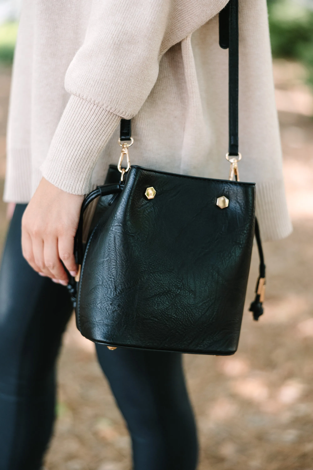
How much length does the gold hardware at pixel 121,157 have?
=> 2.2 inches or so.
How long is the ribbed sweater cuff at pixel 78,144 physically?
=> About 4.4 inches.
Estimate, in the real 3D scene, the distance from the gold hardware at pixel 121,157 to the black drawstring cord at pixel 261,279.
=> roughly 11.7 inches
